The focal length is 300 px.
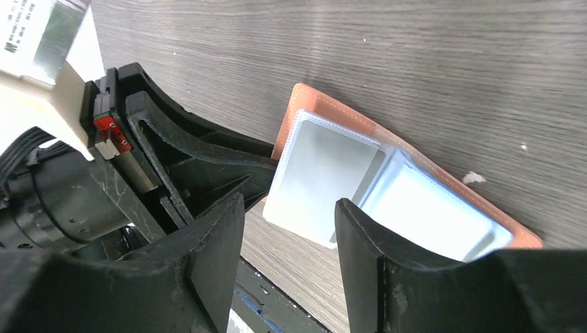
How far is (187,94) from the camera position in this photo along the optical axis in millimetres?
336

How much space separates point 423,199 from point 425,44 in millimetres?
83

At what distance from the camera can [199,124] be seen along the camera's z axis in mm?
196

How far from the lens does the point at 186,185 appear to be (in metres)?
0.18

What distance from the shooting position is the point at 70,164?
15.1cm

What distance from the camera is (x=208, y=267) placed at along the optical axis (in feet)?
0.29

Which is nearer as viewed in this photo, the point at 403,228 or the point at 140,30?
the point at 403,228

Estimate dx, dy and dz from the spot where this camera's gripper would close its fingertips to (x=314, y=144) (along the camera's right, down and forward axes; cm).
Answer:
(1.5, -3.1, 3.8)

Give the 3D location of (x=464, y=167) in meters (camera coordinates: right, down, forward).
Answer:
(0.089, 0.000, 0.157)

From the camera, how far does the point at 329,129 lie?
0.18 metres

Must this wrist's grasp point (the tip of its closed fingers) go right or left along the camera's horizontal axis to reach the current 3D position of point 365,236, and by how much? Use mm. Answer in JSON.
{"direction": "right", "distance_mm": 25}

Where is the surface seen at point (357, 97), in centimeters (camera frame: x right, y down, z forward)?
(3.9, -4.4, 18.9)

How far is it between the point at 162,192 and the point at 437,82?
15.9 centimetres

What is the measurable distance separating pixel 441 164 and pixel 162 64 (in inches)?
13.05

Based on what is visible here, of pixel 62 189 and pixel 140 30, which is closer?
pixel 62 189

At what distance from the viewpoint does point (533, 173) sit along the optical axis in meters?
0.14

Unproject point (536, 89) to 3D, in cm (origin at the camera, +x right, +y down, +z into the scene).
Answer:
(10.4, -3.3, 12.8)

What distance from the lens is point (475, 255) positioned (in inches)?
6.16

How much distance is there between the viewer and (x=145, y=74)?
17.3 cm

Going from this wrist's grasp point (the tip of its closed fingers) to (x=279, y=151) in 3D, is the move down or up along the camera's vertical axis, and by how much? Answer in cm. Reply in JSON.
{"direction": "up", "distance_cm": 2.9}

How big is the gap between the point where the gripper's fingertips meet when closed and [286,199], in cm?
6.0

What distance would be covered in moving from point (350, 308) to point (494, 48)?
0.421ft

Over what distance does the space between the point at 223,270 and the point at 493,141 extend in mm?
137

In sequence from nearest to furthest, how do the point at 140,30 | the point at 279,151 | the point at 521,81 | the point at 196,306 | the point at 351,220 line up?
the point at 196,306 < the point at 351,220 < the point at 521,81 < the point at 279,151 < the point at 140,30

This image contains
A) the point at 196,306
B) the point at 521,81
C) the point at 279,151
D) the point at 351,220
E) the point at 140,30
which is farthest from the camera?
the point at 140,30

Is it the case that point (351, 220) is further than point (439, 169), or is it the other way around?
point (439, 169)

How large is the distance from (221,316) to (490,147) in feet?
0.47
